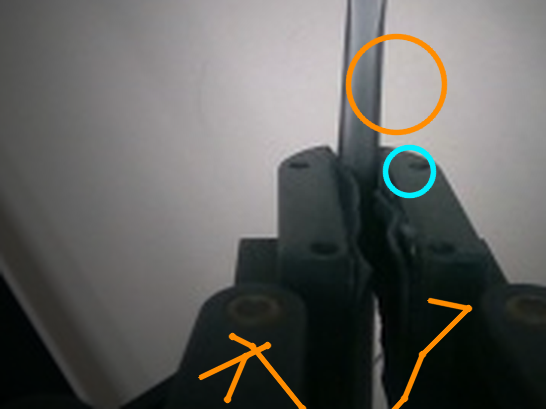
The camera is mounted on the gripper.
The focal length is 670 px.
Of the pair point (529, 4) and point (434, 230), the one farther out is point (529, 4).
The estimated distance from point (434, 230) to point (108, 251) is 152 millimetres.
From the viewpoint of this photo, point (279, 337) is 67 millimetres away.
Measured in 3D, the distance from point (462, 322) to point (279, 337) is 23 millimetres.
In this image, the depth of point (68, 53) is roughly 214 millimetres.
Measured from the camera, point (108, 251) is 214 millimetres away.
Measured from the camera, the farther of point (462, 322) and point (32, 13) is point (32, 13).
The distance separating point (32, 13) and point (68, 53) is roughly 19 millimetres.
